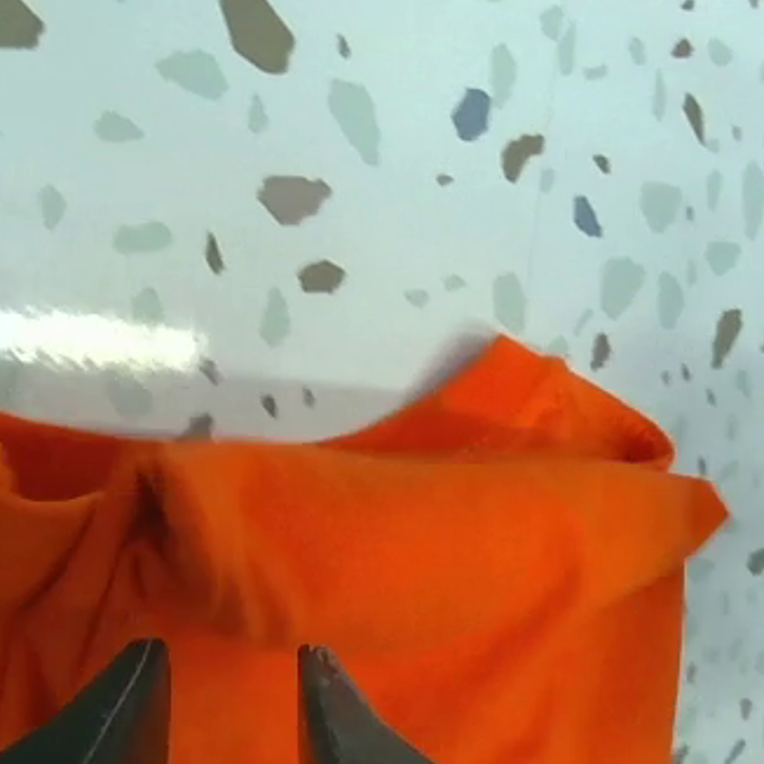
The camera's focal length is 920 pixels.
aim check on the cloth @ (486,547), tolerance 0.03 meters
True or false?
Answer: false
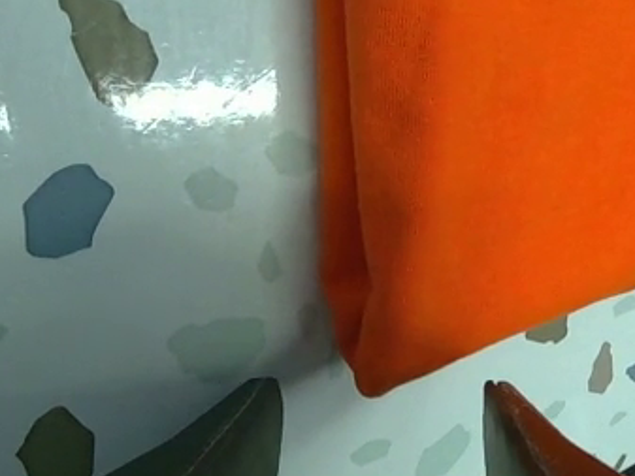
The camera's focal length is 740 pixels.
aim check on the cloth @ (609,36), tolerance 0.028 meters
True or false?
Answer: false
